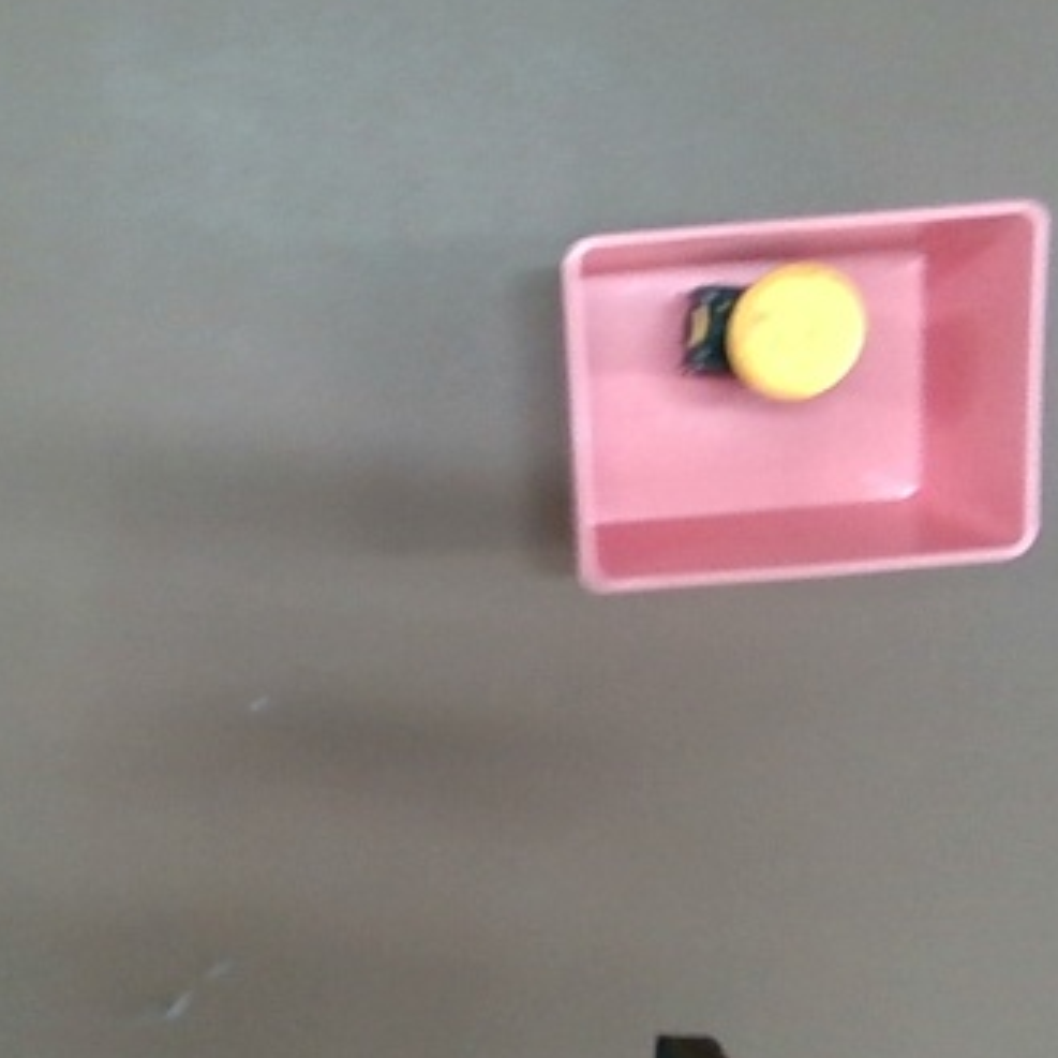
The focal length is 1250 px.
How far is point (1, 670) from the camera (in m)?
0.475
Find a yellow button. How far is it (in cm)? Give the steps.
Position in the image: (799, 319)
Endpoints: (746, 382), (848, 280)
Apparent size = √((848 − 746)² + (382 − 280)²) = 144 px
Actual size ≈ 4.1 cm
Depth = focal length × actual size / apparent size = 1250 × 4.1 / 144 = 35.6 cm
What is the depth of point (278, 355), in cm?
44.7
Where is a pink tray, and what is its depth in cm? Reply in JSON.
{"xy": [705, 480], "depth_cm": 45.6}
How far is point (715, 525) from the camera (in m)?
0.447
